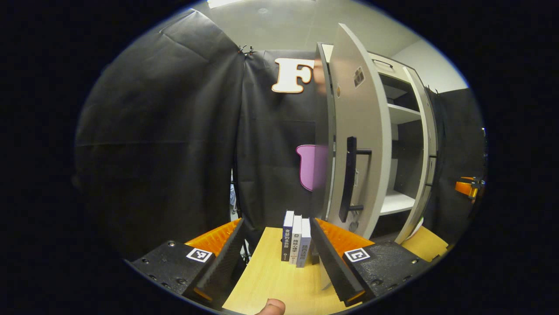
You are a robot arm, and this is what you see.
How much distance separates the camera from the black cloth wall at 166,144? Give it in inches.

12.0 in

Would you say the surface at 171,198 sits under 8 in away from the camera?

No

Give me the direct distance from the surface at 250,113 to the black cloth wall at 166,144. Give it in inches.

20.5 in

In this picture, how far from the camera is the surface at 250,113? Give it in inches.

28.9 in

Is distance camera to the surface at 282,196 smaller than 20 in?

No

